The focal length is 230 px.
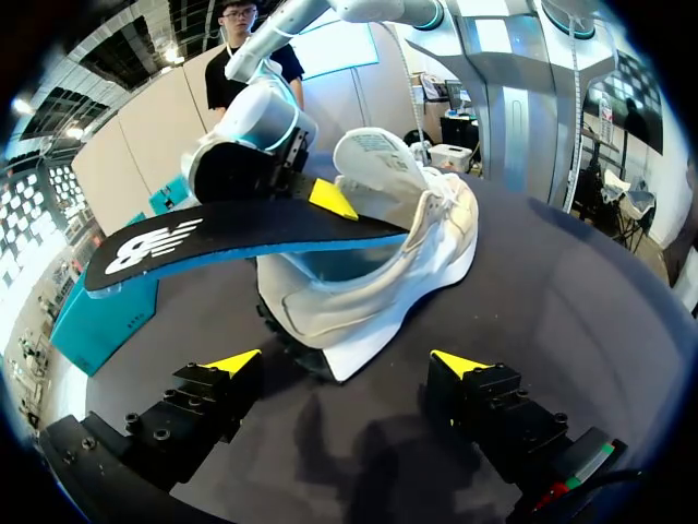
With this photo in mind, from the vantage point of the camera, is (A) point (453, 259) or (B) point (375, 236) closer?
(B) point (375, 236)

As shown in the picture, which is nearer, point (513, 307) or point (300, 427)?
point (300, 427)

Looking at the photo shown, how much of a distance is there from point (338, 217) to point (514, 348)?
0.187 metres

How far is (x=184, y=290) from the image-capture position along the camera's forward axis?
0.337 m

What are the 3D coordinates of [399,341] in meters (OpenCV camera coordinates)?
(0.047, 0.066, 0.195)

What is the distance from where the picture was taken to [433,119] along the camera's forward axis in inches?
90.27

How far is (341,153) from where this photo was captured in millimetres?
177

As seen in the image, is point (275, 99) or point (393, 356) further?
point (275, 99)

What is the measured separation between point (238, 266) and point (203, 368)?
0.966 ft

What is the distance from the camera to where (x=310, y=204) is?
17.2 cm

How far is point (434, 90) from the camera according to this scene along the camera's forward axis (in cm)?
211.7

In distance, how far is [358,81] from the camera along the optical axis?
1844mm

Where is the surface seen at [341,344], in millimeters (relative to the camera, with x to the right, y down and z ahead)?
(-4, 59, 170)

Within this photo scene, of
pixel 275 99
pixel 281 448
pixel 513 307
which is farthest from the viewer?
pixel 275 99

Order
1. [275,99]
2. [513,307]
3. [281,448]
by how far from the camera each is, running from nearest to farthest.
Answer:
[281,448] → [513,307] → [275,99]

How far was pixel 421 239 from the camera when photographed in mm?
167

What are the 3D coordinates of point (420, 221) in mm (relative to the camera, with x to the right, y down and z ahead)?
(52, -33, 157)

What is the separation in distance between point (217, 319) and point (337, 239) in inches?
9.31

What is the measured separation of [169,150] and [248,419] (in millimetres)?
2335

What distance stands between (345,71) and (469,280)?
96.15 inches

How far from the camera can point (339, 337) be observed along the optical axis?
0.551 ft

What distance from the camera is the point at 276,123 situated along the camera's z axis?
0.263m

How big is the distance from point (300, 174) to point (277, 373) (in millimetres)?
185
